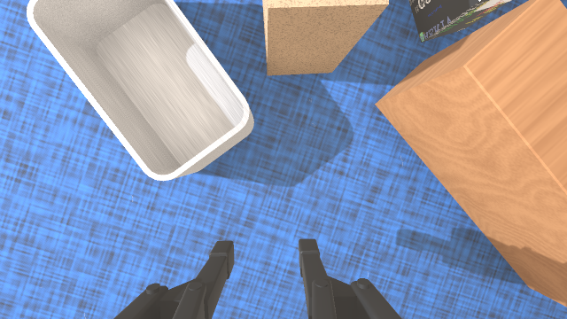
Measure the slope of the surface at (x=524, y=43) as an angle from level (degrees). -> 0
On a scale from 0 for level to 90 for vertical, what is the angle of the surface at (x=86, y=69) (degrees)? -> 90
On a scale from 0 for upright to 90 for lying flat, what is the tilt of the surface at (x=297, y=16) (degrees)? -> 0
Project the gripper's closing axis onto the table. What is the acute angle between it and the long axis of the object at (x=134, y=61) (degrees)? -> 55
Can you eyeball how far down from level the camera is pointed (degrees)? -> 86
